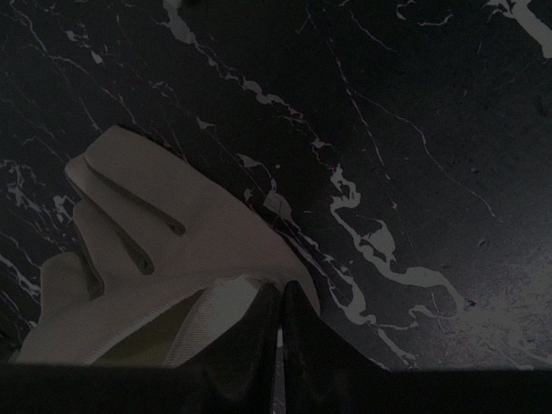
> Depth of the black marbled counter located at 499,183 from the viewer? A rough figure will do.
I'd estimate 19cm.
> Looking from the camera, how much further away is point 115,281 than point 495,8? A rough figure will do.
Estimated 9cm.
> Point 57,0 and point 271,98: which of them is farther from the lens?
Point 57,0 lies farther out.
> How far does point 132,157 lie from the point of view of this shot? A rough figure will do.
It's 29cm away.
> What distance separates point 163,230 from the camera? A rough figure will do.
Depth: 28cm.
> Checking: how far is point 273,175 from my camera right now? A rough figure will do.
Maybe 25cm.
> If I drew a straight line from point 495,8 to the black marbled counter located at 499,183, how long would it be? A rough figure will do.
Roughly 7cm.
